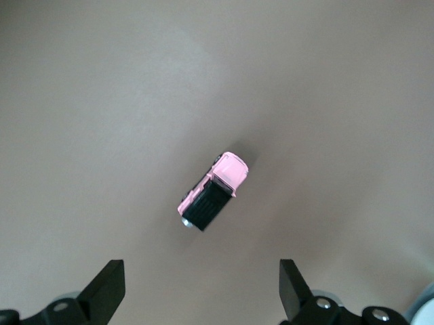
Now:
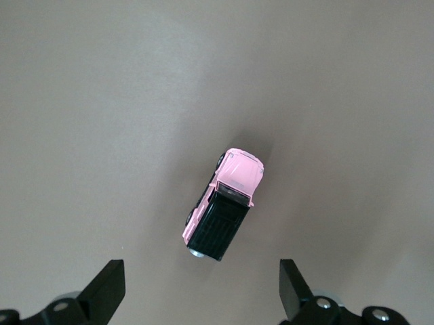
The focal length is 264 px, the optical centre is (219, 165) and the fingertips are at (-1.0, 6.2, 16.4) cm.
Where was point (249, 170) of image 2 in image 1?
[237, 170]
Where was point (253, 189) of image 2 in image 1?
[238, 184]
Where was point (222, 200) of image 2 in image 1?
[214, 187]
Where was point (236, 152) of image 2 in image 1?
[230, 155]
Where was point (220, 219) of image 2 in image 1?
[210, 201]
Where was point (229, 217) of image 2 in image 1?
[217, 200]
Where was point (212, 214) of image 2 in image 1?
[205, 196]
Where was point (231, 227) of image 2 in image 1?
[216, 208]
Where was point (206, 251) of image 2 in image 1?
[195, 222]
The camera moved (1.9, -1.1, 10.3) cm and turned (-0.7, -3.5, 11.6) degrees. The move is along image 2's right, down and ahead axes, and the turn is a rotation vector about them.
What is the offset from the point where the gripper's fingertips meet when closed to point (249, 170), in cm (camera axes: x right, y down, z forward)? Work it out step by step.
Same point in image 1: (237, 170)
Lens distortion: small
With the camera's turn undone = (237, 170) rotated by (0.7, 3.5, -11.6) degrees = (253, 161)
Disparity in y = 161 - 170 = -9 px, too small to triangulate
Depth by eye ~ 29.7 cm
Right of the camera = (x - centre x) * depth / focal length = (249 - 219) * 29.7 / 264 = 3.4 cm
Down from the camera = (y - centre y) * depth / focal length = (170 - 165) * 29.7 / 264 = 0.6 cm
Offset = (right, down, depth) - fingertips = (3.4, 0.6, 29.7) - (-1.0, 6.2, 16.4) = (4.4, -5.6, 13.3) cm
Would closing now pinch that exact spot? no
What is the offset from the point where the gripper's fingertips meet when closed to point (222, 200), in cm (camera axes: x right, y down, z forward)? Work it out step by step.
Same point in image 1: (214, 187)
Lens distortion: small
With the camera's turn undone = (214, 187) rotated by (0.7, 3.5, -11.6) degrees = (234, 183)
Disparity in y = 183 - 200 = -17 px
Pixels from centre = 183 - 165 = 18 px
Depth = (focal length * move down - pixels from centre * move ahead) / disparity = (264 * (-1.1) - 18 * 10.3) / (-17) = (-290.4 - 185.4) / (-17) = -475.8 / (-17) = 28.0 cm
Right of the camera = (x - centre x) * depth / focal length = (222 - 219) * 28.0 / 264 = 0.3 cm
Down from the camera = (y - centre y) * depth / focal length = (200 - 165) * 28.0 / 264 = 3.7 cm
Offset = (right, down, depth) - fingertips = (0.3, 3.7, 28.0) - (-1.0, 6.2, 16.4) = (1.3, -2.5, 11.6) cm
Would closing now pinch that exact spot? no
